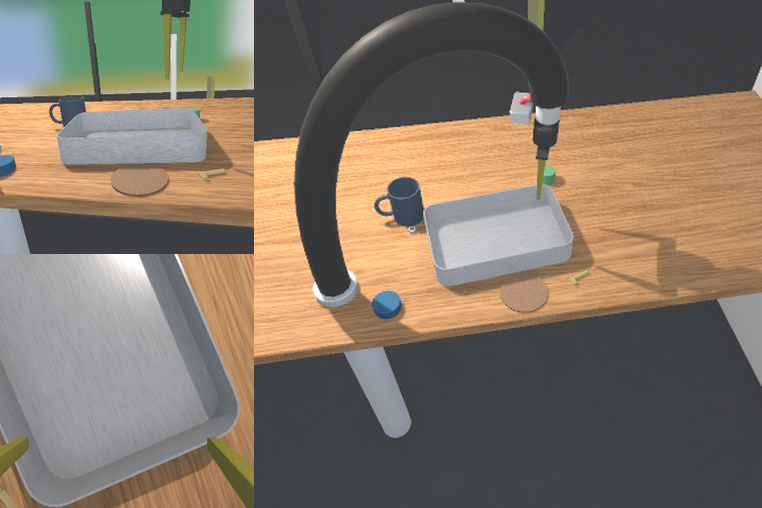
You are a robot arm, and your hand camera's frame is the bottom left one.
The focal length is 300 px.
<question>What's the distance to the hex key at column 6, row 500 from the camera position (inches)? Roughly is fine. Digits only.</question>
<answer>12</answer>
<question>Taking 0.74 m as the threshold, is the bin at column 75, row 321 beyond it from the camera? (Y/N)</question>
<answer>N</answer>
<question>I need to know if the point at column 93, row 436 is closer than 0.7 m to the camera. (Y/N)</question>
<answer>Y</answer>
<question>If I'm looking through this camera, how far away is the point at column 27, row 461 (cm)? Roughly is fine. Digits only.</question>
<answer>28</answer>
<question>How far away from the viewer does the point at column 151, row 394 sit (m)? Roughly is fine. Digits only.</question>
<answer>0.31</answer>
